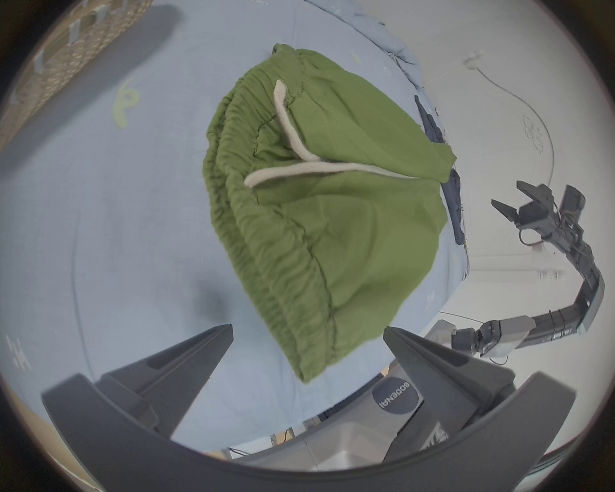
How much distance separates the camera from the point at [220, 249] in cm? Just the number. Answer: 9.7
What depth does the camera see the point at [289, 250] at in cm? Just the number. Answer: 8.0
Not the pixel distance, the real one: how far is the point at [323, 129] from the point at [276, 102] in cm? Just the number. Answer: 3.4
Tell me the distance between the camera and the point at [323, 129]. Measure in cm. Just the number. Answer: 9.4
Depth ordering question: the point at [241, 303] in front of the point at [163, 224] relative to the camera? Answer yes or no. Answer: no
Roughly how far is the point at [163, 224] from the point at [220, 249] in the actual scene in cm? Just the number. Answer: 3.9
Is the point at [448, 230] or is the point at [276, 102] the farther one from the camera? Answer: point at [448, 230]
